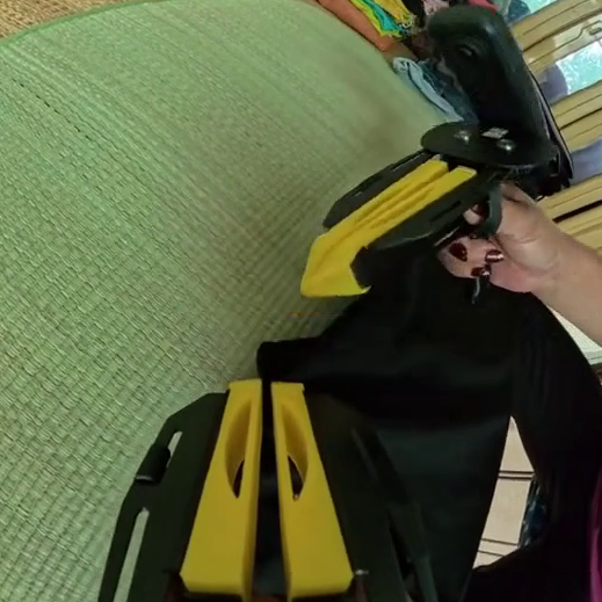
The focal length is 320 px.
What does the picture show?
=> A hand holds a black and yellow gripper beside black fabric, over a woven green surface, with another such gripper in the foreground.
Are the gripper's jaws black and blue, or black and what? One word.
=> Yellow
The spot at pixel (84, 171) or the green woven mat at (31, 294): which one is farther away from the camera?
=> The spot at pixel (84, 171)
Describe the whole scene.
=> A large green woven mat fills much of the view, with black fabric lying along its edge. A hand with dark red nails holds a black and yellow gripper on the right, and a similar gripper's jaws reach in from the bottom. Colorful cloths and wooden-framed furniture are visible at the top.
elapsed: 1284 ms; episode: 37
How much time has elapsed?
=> 1284 ms
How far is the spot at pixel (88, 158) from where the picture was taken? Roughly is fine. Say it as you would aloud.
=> Thirty-two centimetres
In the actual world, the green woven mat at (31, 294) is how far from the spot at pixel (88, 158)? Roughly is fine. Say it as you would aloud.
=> Seventeen centimetres
